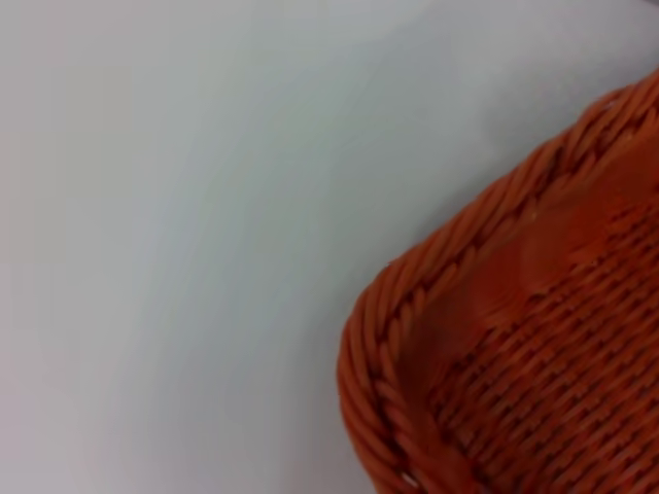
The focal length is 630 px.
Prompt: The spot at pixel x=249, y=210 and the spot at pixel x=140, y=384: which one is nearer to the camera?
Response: the spot at pixel x=140, y=384

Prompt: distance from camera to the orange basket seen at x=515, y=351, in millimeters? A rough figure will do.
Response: 252 millimetres

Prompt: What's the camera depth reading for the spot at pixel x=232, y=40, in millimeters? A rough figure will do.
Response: 270 millimetres

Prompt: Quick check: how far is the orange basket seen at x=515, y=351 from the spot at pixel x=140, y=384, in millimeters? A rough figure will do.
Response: 144 millimetres

